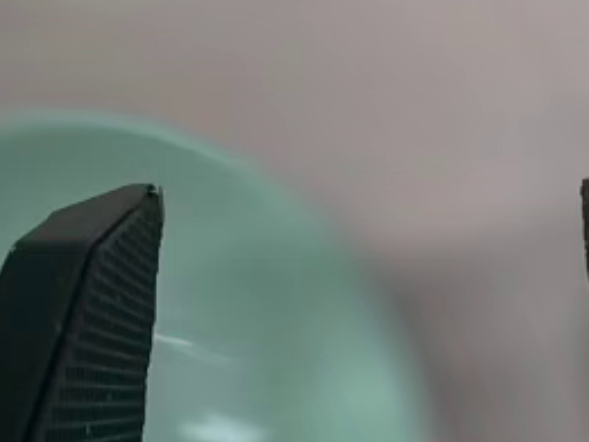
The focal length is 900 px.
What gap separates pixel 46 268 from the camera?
75 mm

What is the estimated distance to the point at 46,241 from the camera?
0.258 ft

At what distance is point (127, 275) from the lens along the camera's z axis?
0.086m

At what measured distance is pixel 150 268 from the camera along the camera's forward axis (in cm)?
9.8

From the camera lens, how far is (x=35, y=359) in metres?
0.067

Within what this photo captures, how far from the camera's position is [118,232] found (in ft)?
0.274

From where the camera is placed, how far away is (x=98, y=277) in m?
0.076
